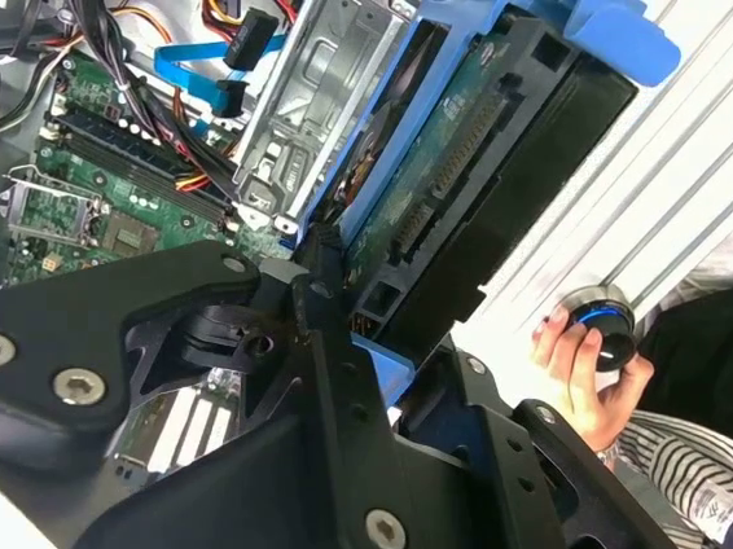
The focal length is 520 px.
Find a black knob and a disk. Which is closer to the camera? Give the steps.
Black knob: pixel (606, 324), depth ≈ 44.3 cm
Disk: pixel (440, 180), depth ≈ 10.2 cm
Comparison: 10.2 < 44.3
Closer: disk
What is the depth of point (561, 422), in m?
0.117
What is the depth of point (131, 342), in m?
0.085
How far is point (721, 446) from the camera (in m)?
0.633
